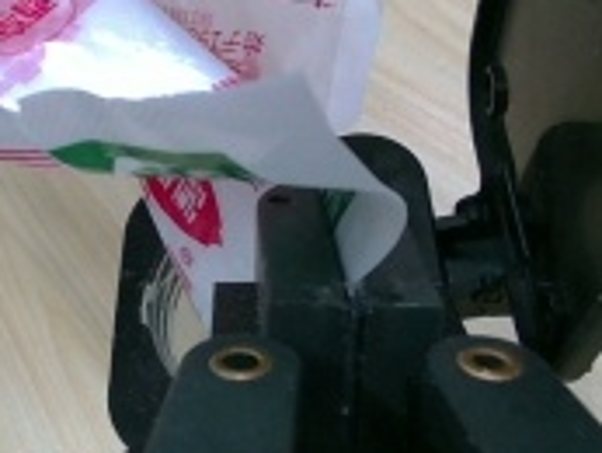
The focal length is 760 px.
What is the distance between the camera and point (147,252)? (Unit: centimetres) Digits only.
17.8

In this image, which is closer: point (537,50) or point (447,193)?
point (537,50)

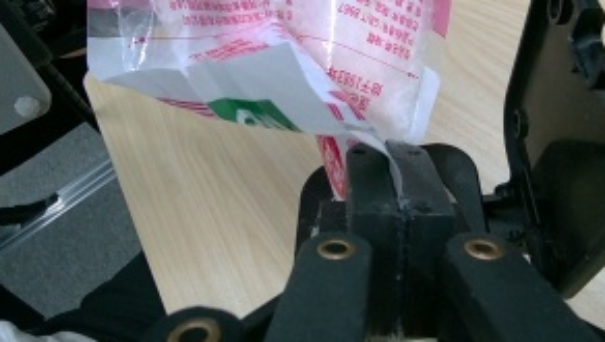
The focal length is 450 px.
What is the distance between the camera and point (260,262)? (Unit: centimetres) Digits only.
28.2

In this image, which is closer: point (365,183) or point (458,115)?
point (365,183)

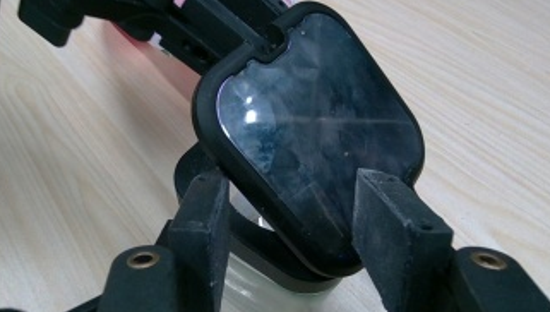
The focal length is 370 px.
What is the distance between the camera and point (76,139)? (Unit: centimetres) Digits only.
24.4

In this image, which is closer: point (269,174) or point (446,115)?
point (269,174)

